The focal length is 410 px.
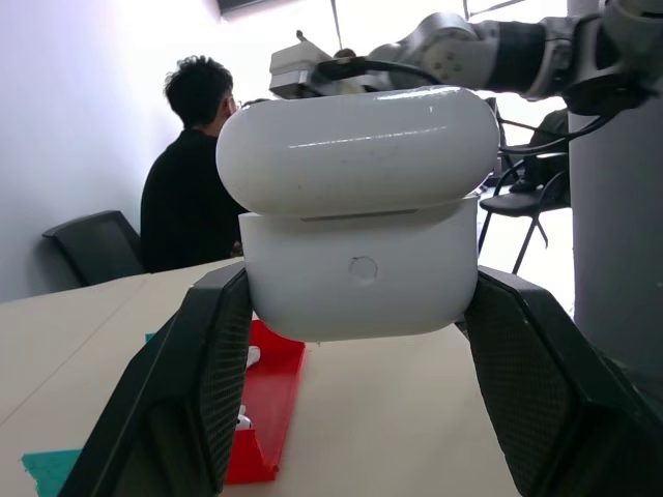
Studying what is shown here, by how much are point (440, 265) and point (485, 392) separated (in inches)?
1.11

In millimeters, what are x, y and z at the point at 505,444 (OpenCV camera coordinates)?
(33, 36, 76)

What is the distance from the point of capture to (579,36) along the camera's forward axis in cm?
31.3

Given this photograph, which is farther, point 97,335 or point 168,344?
point 97,335

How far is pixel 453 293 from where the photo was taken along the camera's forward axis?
0.278 feet

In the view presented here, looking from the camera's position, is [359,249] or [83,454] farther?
[359,249]

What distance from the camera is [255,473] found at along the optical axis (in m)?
0.26

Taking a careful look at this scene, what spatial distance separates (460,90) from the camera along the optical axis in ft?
0.25

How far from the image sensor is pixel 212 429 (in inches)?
2.58

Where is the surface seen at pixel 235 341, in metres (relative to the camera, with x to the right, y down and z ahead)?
(-0.018, 0.017, 0.080)

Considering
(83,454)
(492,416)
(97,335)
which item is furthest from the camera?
(97,335)

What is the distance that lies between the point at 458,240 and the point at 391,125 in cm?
2.7

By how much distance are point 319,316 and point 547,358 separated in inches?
1.72

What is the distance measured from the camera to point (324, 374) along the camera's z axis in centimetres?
37.0

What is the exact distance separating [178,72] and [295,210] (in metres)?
1.09

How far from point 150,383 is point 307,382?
314mm

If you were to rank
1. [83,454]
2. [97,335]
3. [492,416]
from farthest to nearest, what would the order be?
[97,335] > [492,416] > [83,454]

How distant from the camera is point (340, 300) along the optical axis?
3.39 inches

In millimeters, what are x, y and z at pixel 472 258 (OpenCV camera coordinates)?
(30, 1, 86)

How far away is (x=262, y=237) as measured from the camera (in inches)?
3.39

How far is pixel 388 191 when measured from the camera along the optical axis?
7.5 cm

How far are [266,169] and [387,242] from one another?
0.092 feet

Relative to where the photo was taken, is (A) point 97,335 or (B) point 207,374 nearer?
(B) point 207,374
